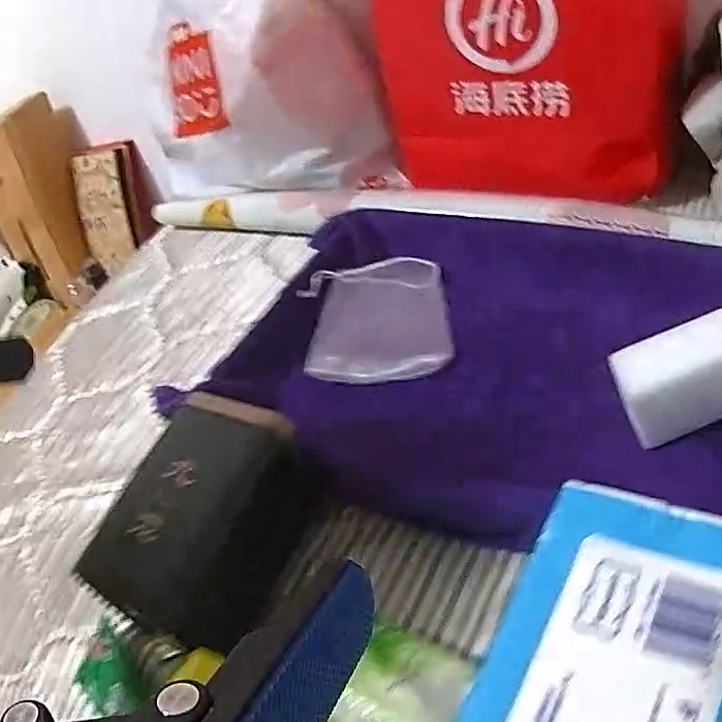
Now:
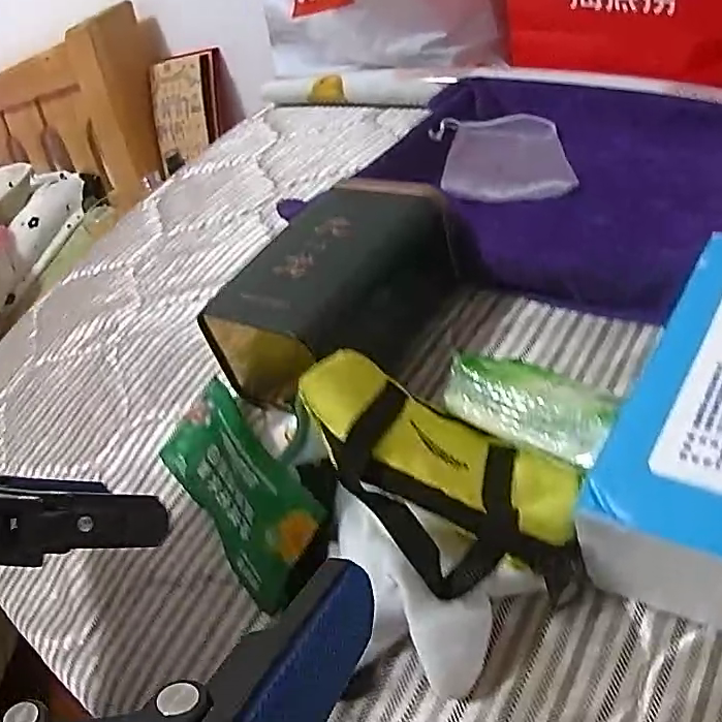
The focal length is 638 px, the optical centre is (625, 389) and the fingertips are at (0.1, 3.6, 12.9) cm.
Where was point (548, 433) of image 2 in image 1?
out of view
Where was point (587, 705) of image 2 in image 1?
out of view
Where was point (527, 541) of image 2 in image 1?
out of view
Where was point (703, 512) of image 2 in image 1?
out of view
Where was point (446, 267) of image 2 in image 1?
[304, 493]
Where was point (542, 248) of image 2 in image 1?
[406, 457]
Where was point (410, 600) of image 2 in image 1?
out of view
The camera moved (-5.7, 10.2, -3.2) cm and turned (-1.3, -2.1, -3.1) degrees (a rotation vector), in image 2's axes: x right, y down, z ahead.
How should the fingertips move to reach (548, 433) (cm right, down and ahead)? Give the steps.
Match in image 1: out of view, so can't triangulate
Estimated depth ≈ 23.3 cm
Right of the camera = (x - centre x) * depth / focal length = (548 - 625) * 23.3 / 638 = -2.8 cm
Down from the camera = (y - centre y) * depth / focal length = (433 - 389) * 23.3 / 638 = 1.6 cm
From the fingertips = (right, down, depth) - fingertips = (-2.8, 1.6, 23.3) - (0.1, 3.6, 12.9) = (-2.9, -2.0, 10.4) cm
If I closed now, would that point be between the fingertips? no
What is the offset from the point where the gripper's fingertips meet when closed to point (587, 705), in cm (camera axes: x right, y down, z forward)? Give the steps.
Match in image 1: out of view, so can't triangulate
Estimated depth ≈ 20.4 cm
Right of the camera ≈ -1.4 cm
Down from the camera ≈ 11.1 cm
From the fingertips = (right, down, depth) - fingertips = (-1.4, 11.1, 20.4) - (0.1, 3.6, 12.9) = (-1.5, 7.5, 7.5) cm
If I closed now, would that point be between the fingertips? no
